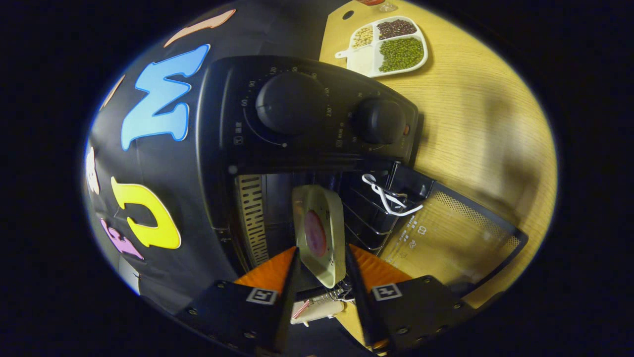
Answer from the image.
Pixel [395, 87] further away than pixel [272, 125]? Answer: Yes
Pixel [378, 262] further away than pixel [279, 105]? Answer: Yes
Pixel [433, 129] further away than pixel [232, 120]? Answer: Yes
